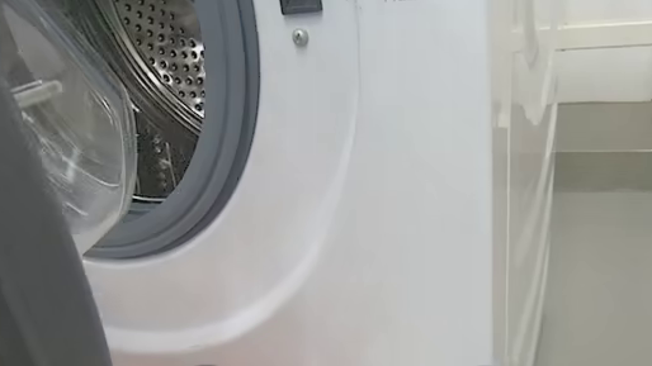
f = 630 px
The camera depth at the point at (589,94) is 1.260 m.
From the lens, the washing machine at (376,209) is about 0.359 m away.
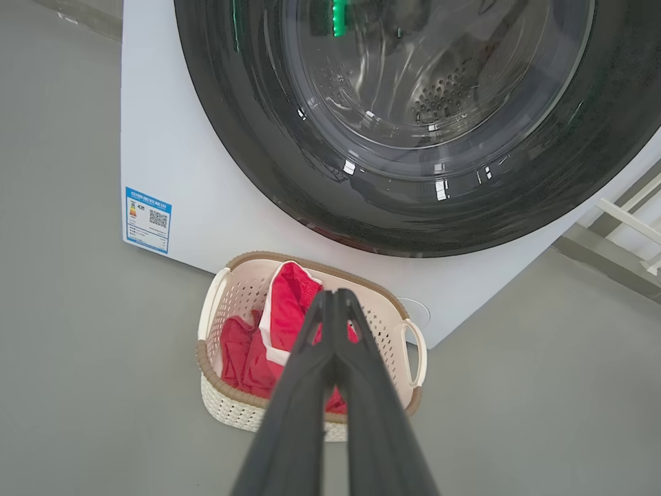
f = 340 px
The camera depth at the point at (215,406) is 0.397 m.
From the lens, the point at (29,182) is about 0.556 m away.
